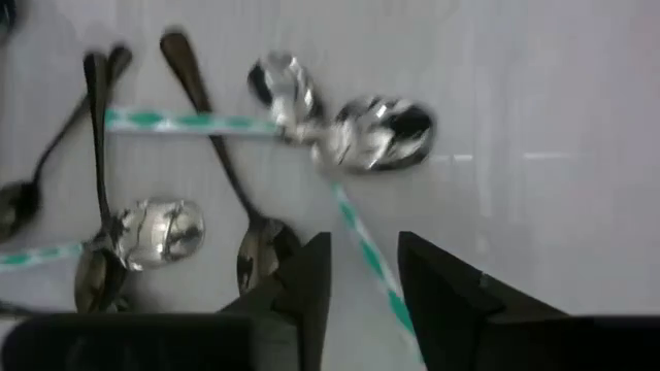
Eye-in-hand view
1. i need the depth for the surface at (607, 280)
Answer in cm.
15 centimeters.
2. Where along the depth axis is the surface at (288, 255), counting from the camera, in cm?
17 centimeters.
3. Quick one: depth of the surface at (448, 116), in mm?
172 millimeters.
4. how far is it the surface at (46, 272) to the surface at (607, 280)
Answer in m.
0.33 meters.
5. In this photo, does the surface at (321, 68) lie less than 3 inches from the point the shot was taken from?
No.
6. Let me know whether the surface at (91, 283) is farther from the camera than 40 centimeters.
No.
